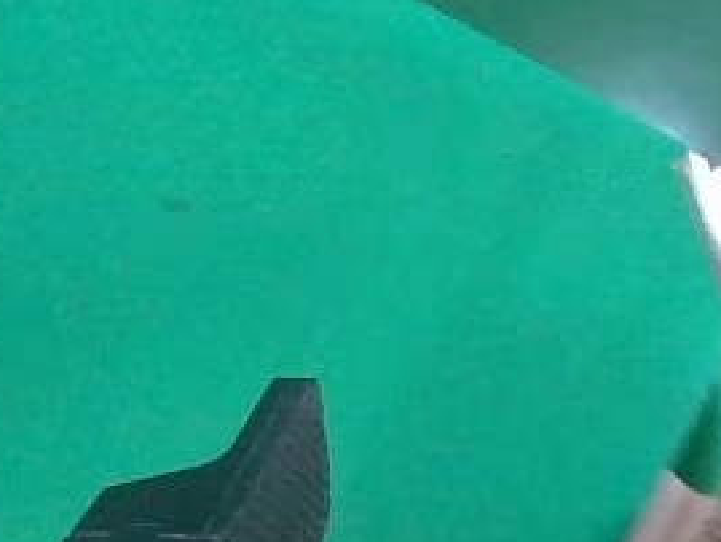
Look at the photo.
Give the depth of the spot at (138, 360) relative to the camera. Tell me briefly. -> Somewhere near 20.3 inches.
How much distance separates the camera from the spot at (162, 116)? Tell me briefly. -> Roughly 21.5 inches.
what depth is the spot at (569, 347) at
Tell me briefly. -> The spot at (569, 347) sits about 18.6 inches away.
